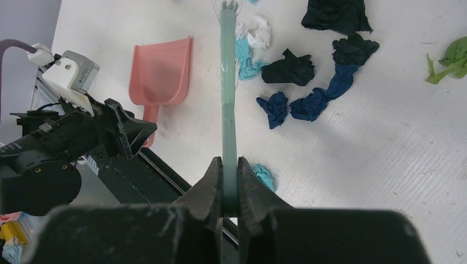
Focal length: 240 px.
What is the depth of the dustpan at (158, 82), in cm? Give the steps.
True size ≈ 15.8 cm
Opposite edges: (155, 122), (162, 43)
Apparent size = √((162 - 155)² + (122 - 43)²) = 79 px
Distance = focal length × true size / apparent size = 240 × 15.8 / 79 = 48.0 cm
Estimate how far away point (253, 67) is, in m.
0.35
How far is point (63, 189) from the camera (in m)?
0.26
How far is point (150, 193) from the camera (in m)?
0.50
